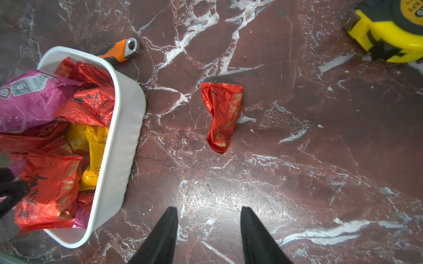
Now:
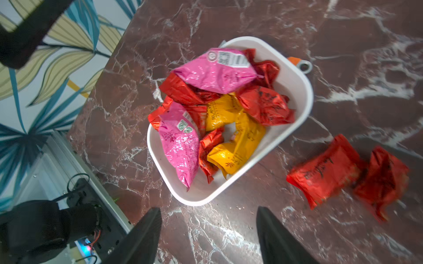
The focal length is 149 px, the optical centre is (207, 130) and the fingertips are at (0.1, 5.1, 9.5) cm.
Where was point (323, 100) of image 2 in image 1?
[163, 65]
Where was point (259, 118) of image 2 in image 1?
[99, 122]
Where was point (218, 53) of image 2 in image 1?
[11, 86]
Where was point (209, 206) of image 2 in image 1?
[128, 224]
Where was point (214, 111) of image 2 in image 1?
[72, 138]
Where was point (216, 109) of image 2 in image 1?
[73, 134]
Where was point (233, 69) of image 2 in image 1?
[41, 92]
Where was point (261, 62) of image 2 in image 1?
[76, 66]
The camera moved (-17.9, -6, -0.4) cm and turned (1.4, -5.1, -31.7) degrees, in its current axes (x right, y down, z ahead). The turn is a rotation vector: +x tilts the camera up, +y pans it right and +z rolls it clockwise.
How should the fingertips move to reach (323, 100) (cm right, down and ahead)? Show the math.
Match in image 1: (163, 65)
Lens distortion: small
Without the rotation = (163, 65) rotated by (-1.4, 5.1, 31.7) degrees = (215, 60)
Parallax in x = 215 − 323 = -108 px
Pixels from centre = 215 − 207 = 8 px
Depth = (focal length × move right − pixels from centre × move ahead) / parallax = (149 × (-17.9) − 8 × (-0.4)) / (-108) = (-2667.1 − (-3.2)) / (-108) = -2663.9 / (-108) = 24.7 cm
Right of the camera ≈ 19.4 cm
Down from the camera ≈ -4.6 cm
Offset = (right, down, depth) − fingertips = (19.4, -4.6, 24.7) − (0.1, 5.1, 9.5) = (19.3, -9.7, 15.2) cm
Between the fingers? no
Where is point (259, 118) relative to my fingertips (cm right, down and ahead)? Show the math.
Match in image 1: (99, 122)
Lens distortion: small
Without the rotation = (99, 122) rotated by (-1.4, 5.1, 31.7) degrees = (136, 77)
Parallax in x = 136 − 259 = -123 px
Pixels from centre = 136 − 207 = -71 px
Depth = (focal length × move right − pixels from centre × move ahead) / parallax = (149 × (-17.9) − (-71) × (-0.4)) / (-123) = (-2667.1 − 28.4) / (-123) = -2695.5 / (-123) = 21.9 cm
Right of the camera ≈ 7.6 cm
Down from the camera ≈ -1.5 cm
Offset = (right, down, depth) − fingertips = (7.6, -1.5, 21.9) − (0.1, 5.1, 9.5) = (7.5, -6.6, 12.4) cm
Between the fingers? no
